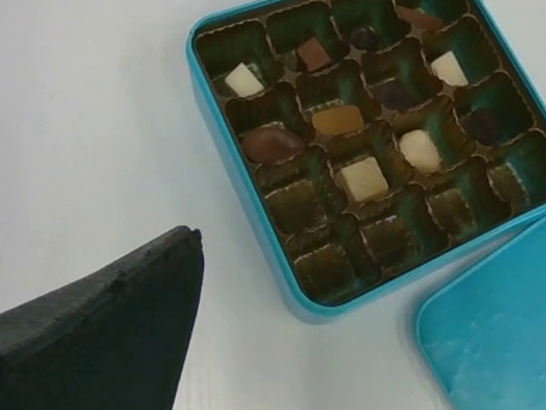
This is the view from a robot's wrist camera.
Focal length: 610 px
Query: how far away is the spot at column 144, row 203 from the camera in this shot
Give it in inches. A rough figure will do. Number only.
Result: 15
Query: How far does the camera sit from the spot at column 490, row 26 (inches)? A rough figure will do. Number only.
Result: 14
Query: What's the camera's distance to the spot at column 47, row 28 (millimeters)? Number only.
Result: 409
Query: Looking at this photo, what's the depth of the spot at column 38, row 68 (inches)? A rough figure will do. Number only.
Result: 16
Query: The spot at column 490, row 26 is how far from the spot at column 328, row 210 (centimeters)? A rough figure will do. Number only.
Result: 15
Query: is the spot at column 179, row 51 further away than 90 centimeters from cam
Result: no
